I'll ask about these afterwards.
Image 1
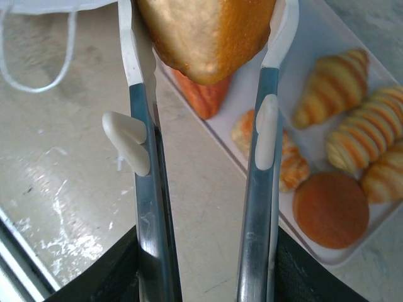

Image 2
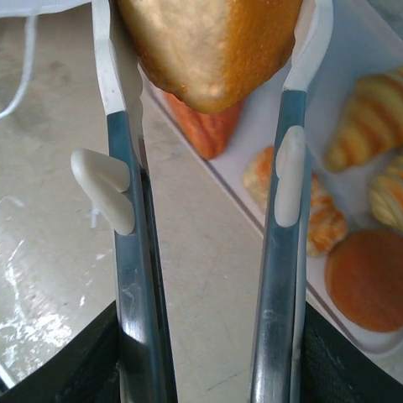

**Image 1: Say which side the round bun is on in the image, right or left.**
Right

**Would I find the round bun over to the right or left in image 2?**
Right

